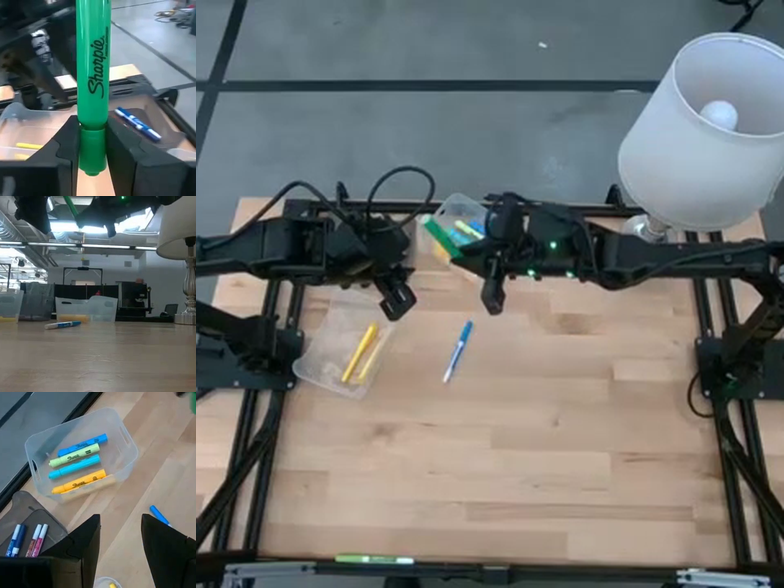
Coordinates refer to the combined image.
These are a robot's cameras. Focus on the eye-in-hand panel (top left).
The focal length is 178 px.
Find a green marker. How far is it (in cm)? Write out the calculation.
Position in the image: (92, 64)
Opposite edges: (77, 87), (109, 87)
Apparent size = 109 - 77 = 32 px
Actual size ~ 1.6 cm
Distance = focal length * actual size / apparent size = 178 * 1.6 / 32 = 8.9 cm
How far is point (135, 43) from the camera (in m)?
2.872
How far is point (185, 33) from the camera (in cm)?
304.1
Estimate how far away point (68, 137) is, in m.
0.076
